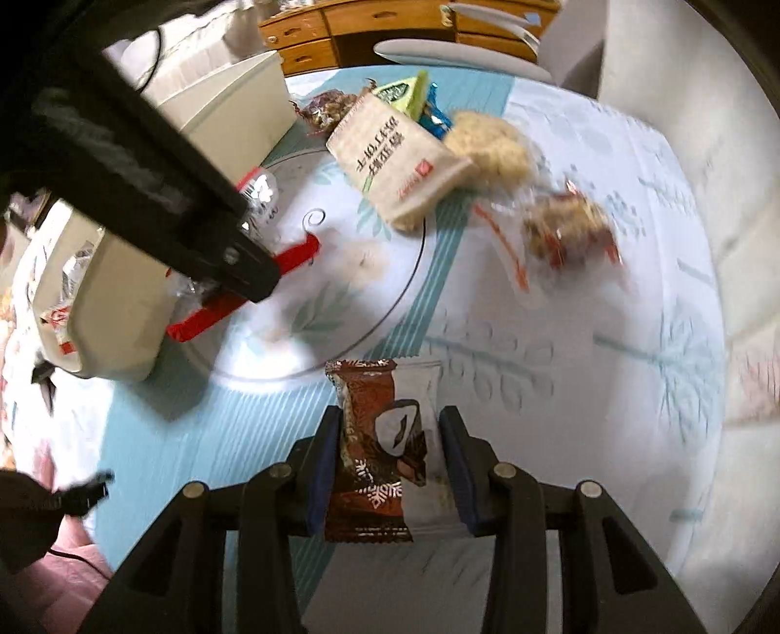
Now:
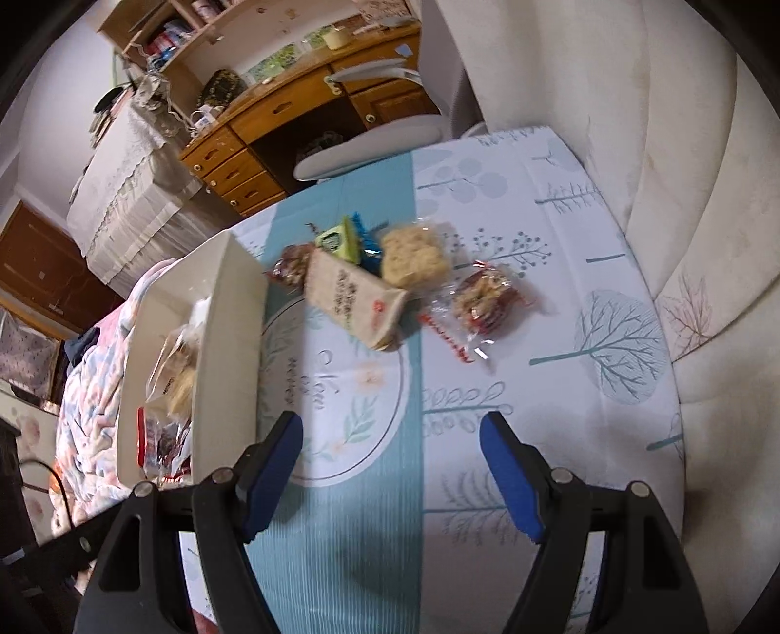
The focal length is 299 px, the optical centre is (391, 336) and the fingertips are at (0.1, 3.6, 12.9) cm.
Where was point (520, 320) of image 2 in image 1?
[596, 281]
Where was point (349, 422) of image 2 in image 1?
[308, 310]
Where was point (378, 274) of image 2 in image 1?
[439, 138]
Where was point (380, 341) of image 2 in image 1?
[404, 216]
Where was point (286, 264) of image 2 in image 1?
[322, 103]
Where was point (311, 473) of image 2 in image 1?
[225, 363]
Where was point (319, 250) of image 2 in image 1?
[371, 96]
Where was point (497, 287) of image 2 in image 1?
[593, 218]
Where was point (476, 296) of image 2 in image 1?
[565, 213]
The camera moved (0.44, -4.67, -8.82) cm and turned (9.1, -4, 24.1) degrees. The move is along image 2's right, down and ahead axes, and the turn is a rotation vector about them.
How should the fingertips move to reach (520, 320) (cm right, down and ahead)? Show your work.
Match in image 1: (596, 281)
Lens distortion: too large to triangulate
Estimated depth ≈ 23.2 cm
Right of the camera ≈ 10.7 cm
Down from the camera ≈ -1.4 cm
Offset = (right, down, depth) - fingertips = (10.7, -1.4, 23.2) - (0.1, 3.6, 12.9) = (10.6, -5.0, 10.3) cm
Between the fingers? no
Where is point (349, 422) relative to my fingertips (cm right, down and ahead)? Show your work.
Match in image 1: (308, 310)
Lens distortion: too large to triangulate
Estimated depth ≈ 25.5 cm
Right of the camera ≈ -3.7 cm
Down from the camera ≈ 7.6 cm
Offset = (right, down, depth) - fingertips = (-3.7, 7.6, 25.5) - (0.1, 3.6, 12.9) = (-3.8, 4.0, 12.6) cm
Between the fingers? no
